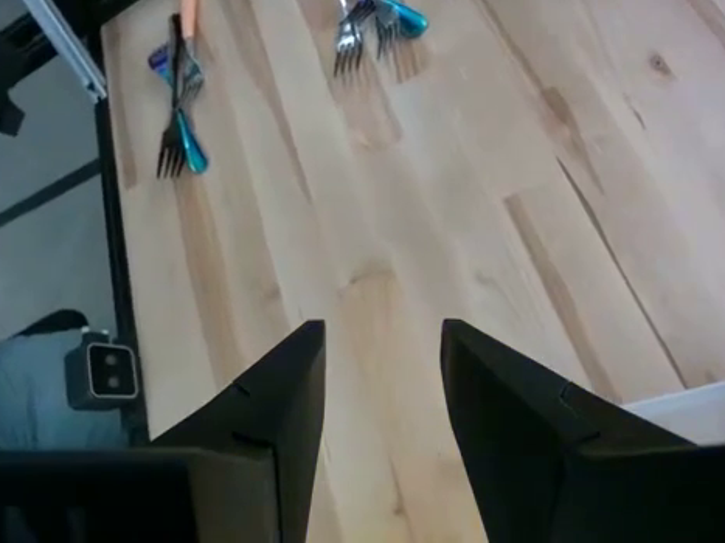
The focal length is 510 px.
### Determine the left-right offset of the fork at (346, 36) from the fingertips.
Should be 11 mm left.

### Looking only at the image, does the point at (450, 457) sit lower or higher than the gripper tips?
The point at (450, 457) is lower in the image.

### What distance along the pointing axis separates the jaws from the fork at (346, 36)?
Roughly 384 mm.

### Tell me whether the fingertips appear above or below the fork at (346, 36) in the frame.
In the frame, the fingertips are below the fork at (346, 36).

